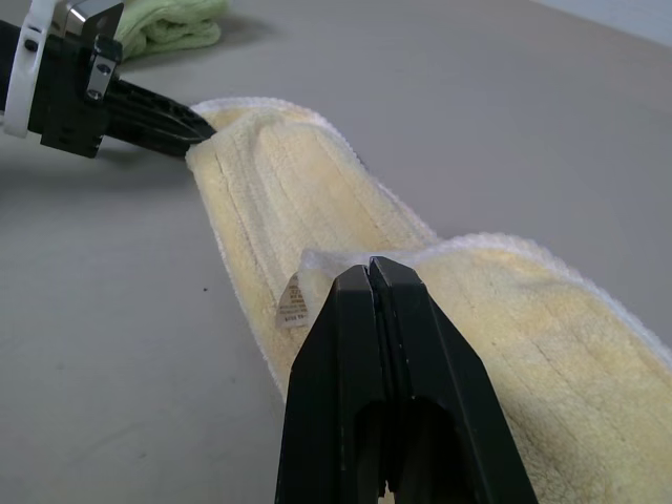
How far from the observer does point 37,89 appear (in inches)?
8.43

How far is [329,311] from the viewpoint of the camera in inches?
2.94

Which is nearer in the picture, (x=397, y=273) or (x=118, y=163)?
(x=397, y=273)

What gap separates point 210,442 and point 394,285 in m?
0.121

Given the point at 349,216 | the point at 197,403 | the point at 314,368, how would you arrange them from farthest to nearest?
1. the point at 349,216
2. the point at 197,403
3. the point at 314,368

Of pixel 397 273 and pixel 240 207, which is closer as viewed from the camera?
pixel 397 273

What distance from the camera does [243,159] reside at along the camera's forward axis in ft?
0.855

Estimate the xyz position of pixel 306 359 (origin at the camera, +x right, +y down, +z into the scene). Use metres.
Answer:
(-0.004, 0.017, 0.065)

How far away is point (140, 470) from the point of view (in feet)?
0.497

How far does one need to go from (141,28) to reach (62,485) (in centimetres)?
37.9

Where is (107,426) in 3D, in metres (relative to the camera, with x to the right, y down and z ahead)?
(-0.089, 0.070, 0.162)

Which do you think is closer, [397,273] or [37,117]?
[397,273]

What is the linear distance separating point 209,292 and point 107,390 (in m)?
0.061

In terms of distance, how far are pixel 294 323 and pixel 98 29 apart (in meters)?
0.192

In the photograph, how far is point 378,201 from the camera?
0.241 meters

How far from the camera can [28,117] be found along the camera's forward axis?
21.6 cm

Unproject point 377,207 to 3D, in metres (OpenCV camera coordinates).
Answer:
(0.027, -0.026, 0.238)

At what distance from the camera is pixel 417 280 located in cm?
7.8

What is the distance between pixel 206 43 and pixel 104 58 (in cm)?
25.2

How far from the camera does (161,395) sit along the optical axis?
0.170 meters

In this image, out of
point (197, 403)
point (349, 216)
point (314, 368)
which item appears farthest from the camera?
point (349, 216)

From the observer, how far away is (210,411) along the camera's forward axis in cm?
16.5

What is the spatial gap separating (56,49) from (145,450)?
200 millimetres
